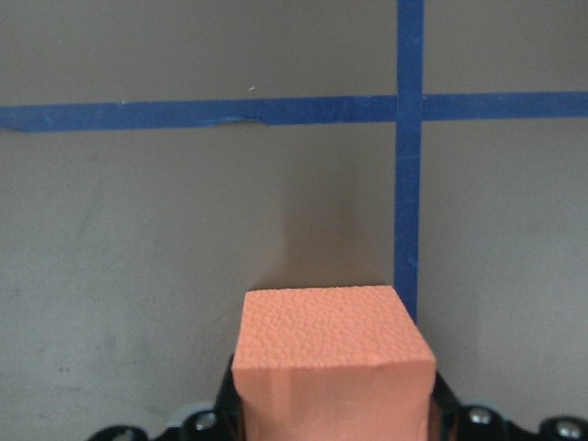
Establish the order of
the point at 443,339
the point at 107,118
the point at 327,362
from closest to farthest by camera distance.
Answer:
the point at 327,362
the point at 107,118
the point at 443,339

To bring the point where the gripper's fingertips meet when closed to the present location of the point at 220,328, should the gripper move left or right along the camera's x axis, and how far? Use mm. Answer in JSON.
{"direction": "left", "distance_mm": 44}

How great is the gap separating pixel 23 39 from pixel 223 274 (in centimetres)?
11.4

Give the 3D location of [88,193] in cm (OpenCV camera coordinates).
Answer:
(-8.0, -1.1, 16.6)

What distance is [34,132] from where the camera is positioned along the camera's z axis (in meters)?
0.16

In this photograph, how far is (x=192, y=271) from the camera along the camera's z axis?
0.17 m

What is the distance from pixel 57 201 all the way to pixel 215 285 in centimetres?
7.0

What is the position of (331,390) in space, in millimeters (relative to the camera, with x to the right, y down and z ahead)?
(10, 48, 122)

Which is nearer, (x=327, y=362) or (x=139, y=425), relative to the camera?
(x=327, y=362)

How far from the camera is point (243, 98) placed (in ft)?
0.53

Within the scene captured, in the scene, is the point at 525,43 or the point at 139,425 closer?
the point at 525,43

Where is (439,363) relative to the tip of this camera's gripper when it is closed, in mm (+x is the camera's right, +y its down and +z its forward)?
(51, 4, 26)

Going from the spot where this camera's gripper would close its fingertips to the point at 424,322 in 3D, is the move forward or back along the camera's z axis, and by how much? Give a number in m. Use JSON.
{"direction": "forward", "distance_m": 0.022}

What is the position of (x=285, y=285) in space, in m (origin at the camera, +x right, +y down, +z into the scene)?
(-0.004, 0.026, 0.177)

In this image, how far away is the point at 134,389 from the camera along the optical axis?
18.3 cm

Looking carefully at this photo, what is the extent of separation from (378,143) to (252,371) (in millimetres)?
97

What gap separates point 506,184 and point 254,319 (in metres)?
0.11

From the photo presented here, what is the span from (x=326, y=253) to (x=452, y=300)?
0.190 feet

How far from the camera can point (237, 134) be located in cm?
16.4

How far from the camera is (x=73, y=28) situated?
6.05 inches

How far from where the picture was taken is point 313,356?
0.12 metres

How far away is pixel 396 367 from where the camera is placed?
0.397 feet

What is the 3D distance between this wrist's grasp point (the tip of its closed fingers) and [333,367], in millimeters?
43

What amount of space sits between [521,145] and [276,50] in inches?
4.05

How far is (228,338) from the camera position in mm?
181

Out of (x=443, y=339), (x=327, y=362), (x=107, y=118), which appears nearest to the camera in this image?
(x=327, y=362)

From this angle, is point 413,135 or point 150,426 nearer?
point 413,135
